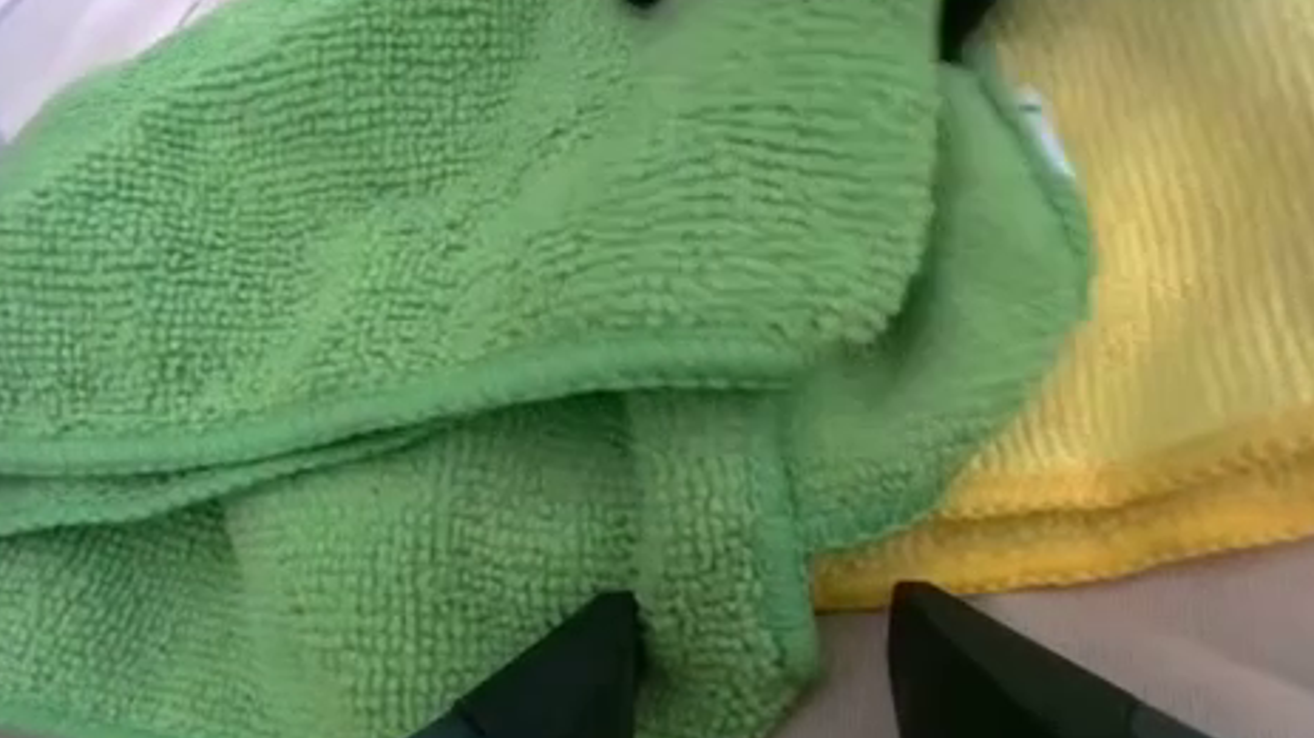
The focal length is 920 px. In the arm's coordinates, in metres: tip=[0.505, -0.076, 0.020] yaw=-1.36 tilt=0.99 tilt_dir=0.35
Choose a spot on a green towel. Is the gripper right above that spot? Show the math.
Green towel: pixel (719, 654)
Going straight down, the gripper lands at: (780, 672)
Gap right in the image ≈ -0.008 m
Gap up in the image ≈ 0.003 m
Image right, in the arm's axes = (cos(yaw), sin(yaw)) = (cos(-1.36), sin(-1.36)) = (0.209, -0.978)
Image up, in the arm's axes = (-sin(yaw), cos(yaw)) = (0.978, 0.209)
Move = gap right × image right + gap up × image up = -0.008 × (0.209, -0.978) + 0.003 × (0.978, 0.209) = (0.001, 0.008) m
Target = tip + move = (0.505, -0.076) + (0.001, 0.008) = (0.506, -0.068) m
Length of the move = √(0.001² + 0.008²) = 0.008 m
Lined up (within 0.02 m)? 0.008 < 0.02, so yes
